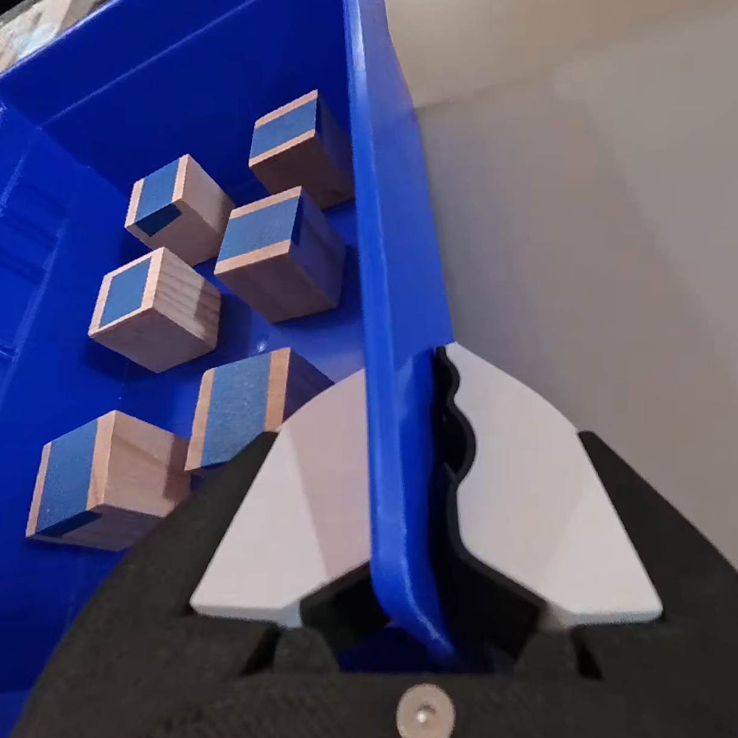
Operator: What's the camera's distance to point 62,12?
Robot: Estimated at 58.0 centimetres.
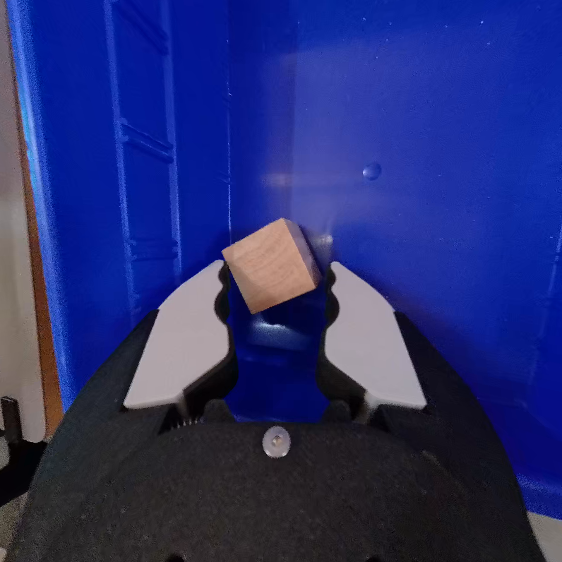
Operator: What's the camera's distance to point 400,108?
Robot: Estimated at 12.9 centimetres.
